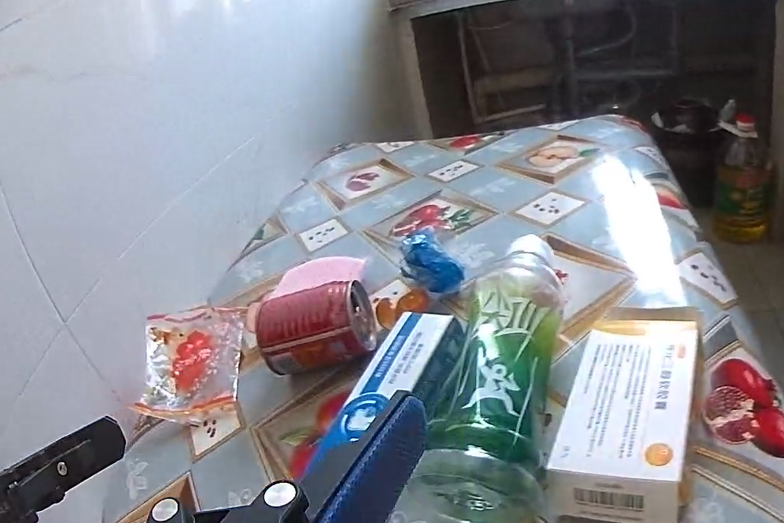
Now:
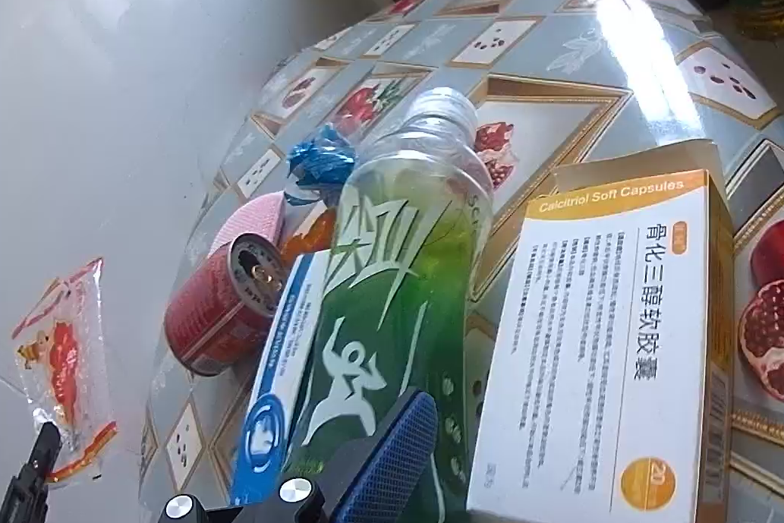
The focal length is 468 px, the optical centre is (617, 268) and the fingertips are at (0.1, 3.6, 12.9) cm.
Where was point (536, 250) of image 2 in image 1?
[600, 346]
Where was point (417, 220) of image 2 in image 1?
[536, 312]
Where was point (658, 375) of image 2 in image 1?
[666, 409]
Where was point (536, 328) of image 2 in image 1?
[600, 382]
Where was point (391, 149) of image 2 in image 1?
[513, 267]
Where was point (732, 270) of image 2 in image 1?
[701, 378]
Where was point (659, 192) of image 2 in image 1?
[671, 328]
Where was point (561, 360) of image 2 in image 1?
[614, 398]
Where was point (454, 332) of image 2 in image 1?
[547, 378]
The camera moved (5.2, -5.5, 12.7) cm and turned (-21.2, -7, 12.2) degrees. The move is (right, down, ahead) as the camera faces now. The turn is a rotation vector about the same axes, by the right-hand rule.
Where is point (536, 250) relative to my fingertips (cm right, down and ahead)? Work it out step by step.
Same point in image 1: (600, 346)
Lens distortion: small
Without the rotation = (600, 346) rotated by (21.2, 7, -12.2) degrees = (656, 167)
Shift in x = 656 − 536 = 120 px
Pixels from centre = 656 − 617 = 39 px
Depth = (focal length × move right − pixels from centre × move ahead) / shift = (468 × 5.2 − 39 × 12.7) / 120 = (2433.6 − 495.3) / 120 = 1938.3 / 120 = 16.2 cm
Right of the camera = (x − centre x) × depth / focal length = (536 − 617) × 16.2 / 468 = -2.8 cm
Down from the camera = (y − centre y) × depth / focal length = (250 − 268) × 16.2 / 468 = -0.6 cm
From the fingertips = (right, down, depth) − fingertips = (-2.8, -0.6, 16.2) − (0.1, 3.6, 12.9) = (-2.9, -4.2, 3.3) cm
Between the fingers? no
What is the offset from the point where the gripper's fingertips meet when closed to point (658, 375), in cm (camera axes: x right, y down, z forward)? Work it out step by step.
Same point in image 1: (666, 409)
Lens distortion: small
Without the rotation = (666, 409) rotated by (21.2, 7, -12.2) degrees = (732, 215)
Shift in y = 215 − 375 = -160 px
Pixels from centre = 215 − 268 = -53 px
Depth = (focal length × move down − pixels from centre × move ahead) / shift = (468 × (-5.5) − (-53) × 12.7) / (-160) = (-2574 − (-673.1)) / (-160) = -1900.9 / (-160) = 11.9 cm
Right of the camera = (x − centre x) × depth / focal length = (658 − 617) × 11.9 / 468 = 1.0 cm
Down from the camera = (y − centre y) × depth / focal length = (375 − 268) × 11.9 / 468 = 2.7 cm
From the fingertips = (right, down, depth) − fingertips = (1.0, 2.7, 11.9) − (0.1, 3.6, 12.9) = (0.9, -0.9, -1.0) cm
Between the fingers? maybe
